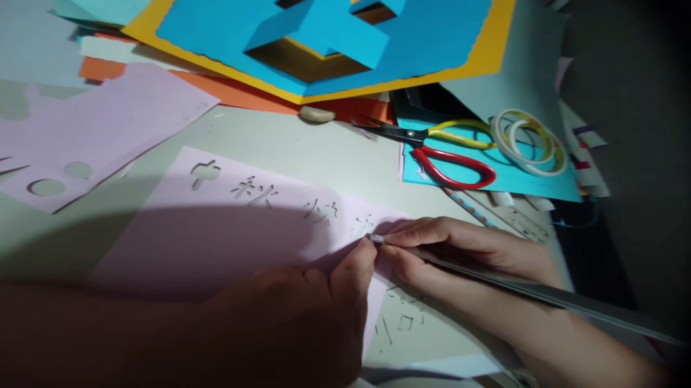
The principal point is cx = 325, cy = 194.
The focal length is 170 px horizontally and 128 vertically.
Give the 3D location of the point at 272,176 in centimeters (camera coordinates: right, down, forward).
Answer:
(-4.6, -2.1, 14.5)

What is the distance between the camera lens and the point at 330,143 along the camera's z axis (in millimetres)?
168

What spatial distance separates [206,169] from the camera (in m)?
0.14

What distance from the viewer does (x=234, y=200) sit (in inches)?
5.43

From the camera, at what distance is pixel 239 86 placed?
0.16 m

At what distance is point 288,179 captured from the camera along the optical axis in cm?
14.8

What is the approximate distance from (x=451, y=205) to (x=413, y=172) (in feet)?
0.21

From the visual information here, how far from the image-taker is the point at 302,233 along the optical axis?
0.14m

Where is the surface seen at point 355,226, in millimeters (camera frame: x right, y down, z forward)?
(28, 39, 154)

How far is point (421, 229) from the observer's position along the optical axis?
116 millimetres

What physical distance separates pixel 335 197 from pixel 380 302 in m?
0.12

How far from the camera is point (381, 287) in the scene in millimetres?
145

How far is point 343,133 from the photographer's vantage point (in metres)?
0.17

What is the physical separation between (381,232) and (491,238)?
0.07 meters

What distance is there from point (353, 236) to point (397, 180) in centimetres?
8.9

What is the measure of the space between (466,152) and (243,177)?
0.23 meters

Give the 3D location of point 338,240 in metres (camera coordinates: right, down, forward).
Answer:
(0.012, 0.054, 0.148)
